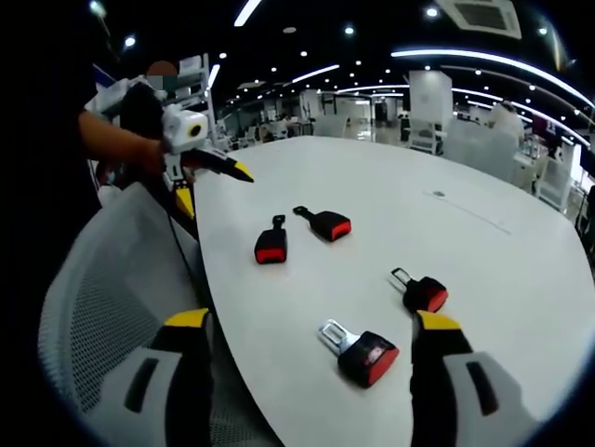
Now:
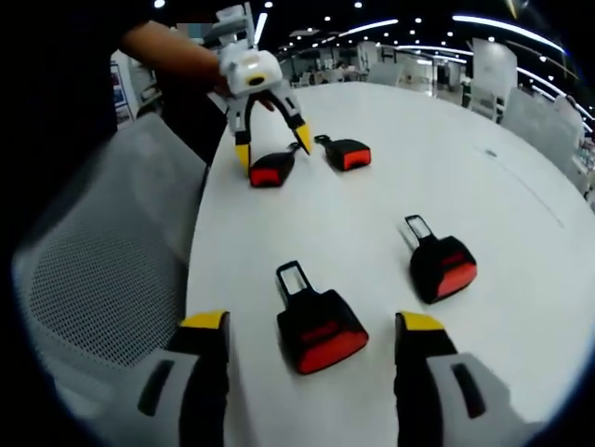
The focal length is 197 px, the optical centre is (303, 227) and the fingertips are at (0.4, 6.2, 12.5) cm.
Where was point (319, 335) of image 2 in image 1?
[373, 358]
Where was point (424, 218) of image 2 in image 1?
[404, 269]
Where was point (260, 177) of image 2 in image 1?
[266, 255]
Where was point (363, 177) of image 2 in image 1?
[348, 243]
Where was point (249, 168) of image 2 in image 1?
[255, 249]
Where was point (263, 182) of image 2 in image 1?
[268, 259]
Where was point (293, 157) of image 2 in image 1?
[285, 233]
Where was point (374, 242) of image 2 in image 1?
[374, 294]
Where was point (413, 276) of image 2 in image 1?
[408, 309]
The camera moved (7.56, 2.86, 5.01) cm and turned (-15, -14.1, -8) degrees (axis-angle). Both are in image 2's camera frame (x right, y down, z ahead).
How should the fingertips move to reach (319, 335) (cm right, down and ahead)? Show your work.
In image 1: (373, 358)
Lens distortion: too large to triangulate
Estimated depth ≈ 10.2 cm
Right of the camera ≈ 0.9 cm
Down from the camera ≈ 6.3 cm
Offset = (right, down, depth) − fingertips = (0.9, 6.3, 10.2) − (0.4, 6.2, 12.5) = (0.5, 0.1, -2.3) cm
Would the fingertips close on that exact spot? yes
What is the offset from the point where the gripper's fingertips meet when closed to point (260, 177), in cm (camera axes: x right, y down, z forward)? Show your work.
In image 1: (266, 255)
Lens distortion: small
With the camera's turn undone = (266, 255) rotated by (15, 14.1, 8) degrees = (315, 201)
Shift in x = 315 − 260 = 55 px
Pixels from centre = 315 − 303 = 12 px
Depth = (focal length × move right − pixels from centre × move ahead) / shift = (197 × 7.56 − 12 × 5.01) / 55 = (1489.32 − 60.12) / 55 = 1429.2 / 55 = 26.0 cm
Right of the camera ≈ -5.9 cm
Down from the camera ≈ -6.9 cm
Offset = (right, down, depth) − fingertips = (-5.9, -6.9, 26.0) − (0.4, 6.2, 12.5) = (-6.3, -13.1, 13.5) cm
Would the fingertips close on that exact spot? no
